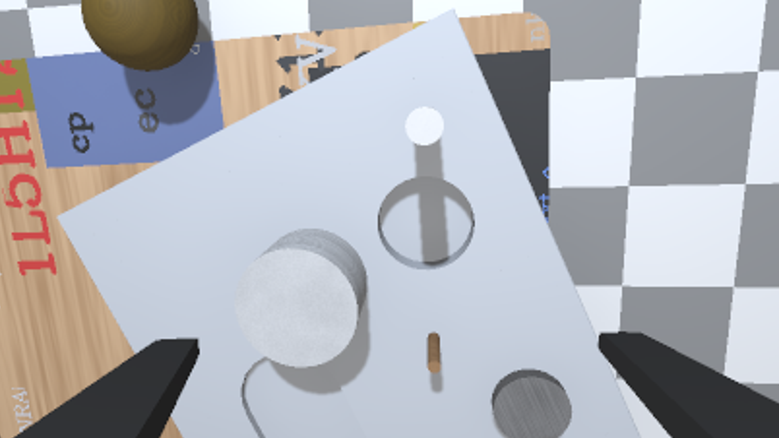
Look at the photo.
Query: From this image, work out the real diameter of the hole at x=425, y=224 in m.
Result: 0.038
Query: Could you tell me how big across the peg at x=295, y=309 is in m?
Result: 0.046
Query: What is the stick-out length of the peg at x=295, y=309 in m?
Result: 0.028
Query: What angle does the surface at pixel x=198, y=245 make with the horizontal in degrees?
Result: 0
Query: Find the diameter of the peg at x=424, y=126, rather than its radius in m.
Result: 0.010
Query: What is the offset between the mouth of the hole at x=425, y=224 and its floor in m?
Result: 0.010
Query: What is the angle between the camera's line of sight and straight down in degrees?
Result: 14
